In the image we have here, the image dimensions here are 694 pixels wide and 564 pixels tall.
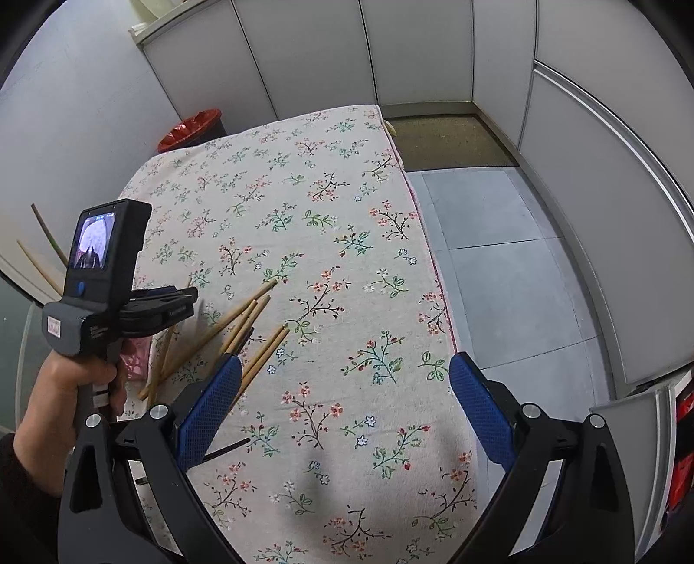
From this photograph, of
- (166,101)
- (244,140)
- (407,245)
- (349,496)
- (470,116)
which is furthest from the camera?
(470,116)

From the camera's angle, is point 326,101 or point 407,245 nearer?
point 407,245

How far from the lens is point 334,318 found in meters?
0.243

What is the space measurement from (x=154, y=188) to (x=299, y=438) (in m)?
0.568

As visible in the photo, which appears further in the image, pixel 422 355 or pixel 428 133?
pixel 428 133

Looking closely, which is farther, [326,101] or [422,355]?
[326,101]

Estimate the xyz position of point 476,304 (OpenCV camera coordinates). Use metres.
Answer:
(0.283, 0.046, 0.536)

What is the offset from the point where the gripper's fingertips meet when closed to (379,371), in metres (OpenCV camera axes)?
(0.025, 0.036, 0.082)

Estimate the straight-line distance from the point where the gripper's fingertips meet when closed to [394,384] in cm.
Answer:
9.4

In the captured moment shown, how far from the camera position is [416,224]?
27.8 cm

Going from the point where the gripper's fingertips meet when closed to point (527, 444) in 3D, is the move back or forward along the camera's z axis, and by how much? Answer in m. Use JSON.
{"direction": "back", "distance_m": 0.077}

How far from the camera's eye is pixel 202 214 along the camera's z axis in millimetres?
366

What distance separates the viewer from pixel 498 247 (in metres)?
0.589

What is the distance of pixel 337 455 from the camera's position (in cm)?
18.2

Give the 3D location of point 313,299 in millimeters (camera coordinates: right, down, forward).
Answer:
(-33, 15, 258)

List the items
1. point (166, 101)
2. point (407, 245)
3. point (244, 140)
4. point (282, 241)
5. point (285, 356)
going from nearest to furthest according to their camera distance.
point (285, 356)
point (407, 245)
point (282, 241)
point (244, 140)
point (166, 101)

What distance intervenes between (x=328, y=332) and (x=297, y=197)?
19.0 cm

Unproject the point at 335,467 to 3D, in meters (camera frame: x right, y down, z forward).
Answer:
(-0.009, 0.147, 0.177)

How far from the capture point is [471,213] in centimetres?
65.6

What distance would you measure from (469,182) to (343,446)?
78.1cm

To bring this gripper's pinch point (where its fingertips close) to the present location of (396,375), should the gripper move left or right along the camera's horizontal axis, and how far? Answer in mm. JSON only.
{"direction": "right", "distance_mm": 39}

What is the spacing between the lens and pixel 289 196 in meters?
0.339

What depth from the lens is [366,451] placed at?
180mm

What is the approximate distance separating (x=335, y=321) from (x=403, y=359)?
0.231 feet

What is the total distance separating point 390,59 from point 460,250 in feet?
2.411

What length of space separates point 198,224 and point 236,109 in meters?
0.792

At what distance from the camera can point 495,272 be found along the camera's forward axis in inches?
22.11
